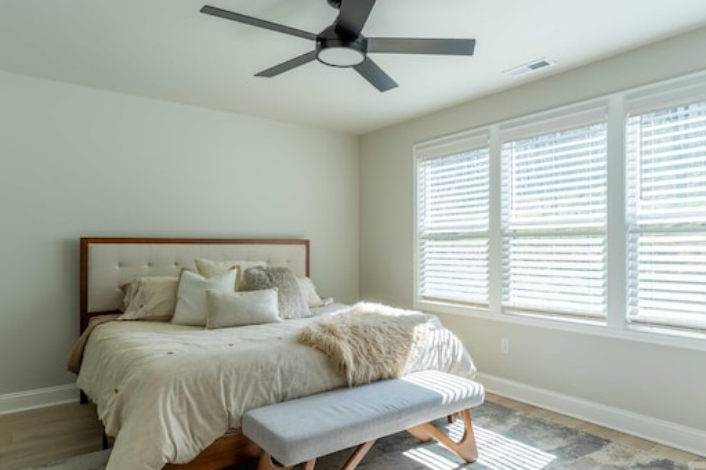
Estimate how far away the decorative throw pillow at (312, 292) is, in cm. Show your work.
Edges: (296, 278), (327, 305)
Physical span ≈ 36.8 cm
Span in the image = sqrt((327 - 296)^2 + (305 - 278)^2) = 41 px
Focal length ≈ 460 px
Depth = focal length * physical span / span in the image = 460 * 36.8 / 41 = 412.9 cm
